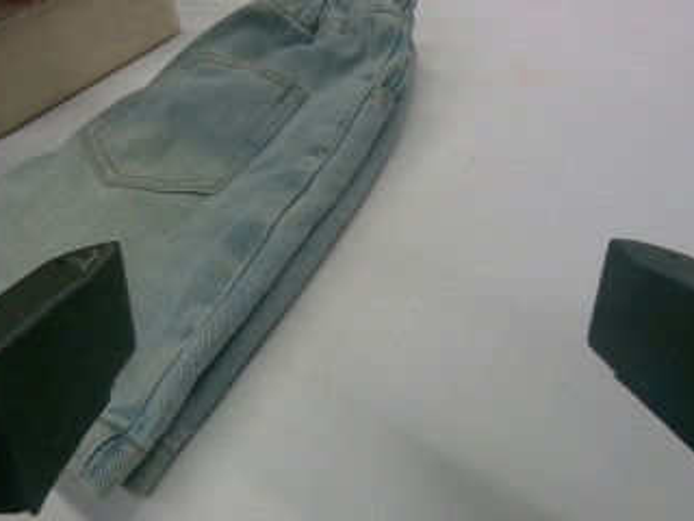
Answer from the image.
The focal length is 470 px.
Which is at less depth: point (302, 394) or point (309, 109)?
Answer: point (302, 394)
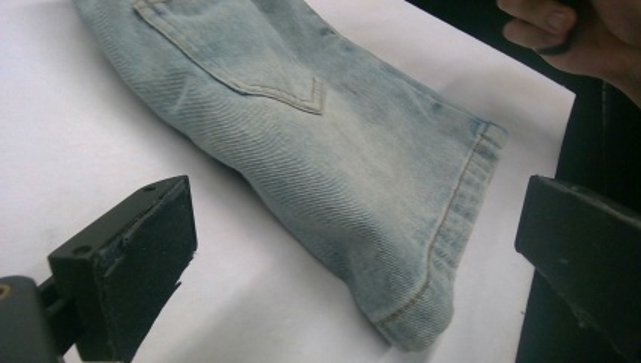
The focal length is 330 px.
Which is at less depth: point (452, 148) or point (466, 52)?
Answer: point (452, 148)
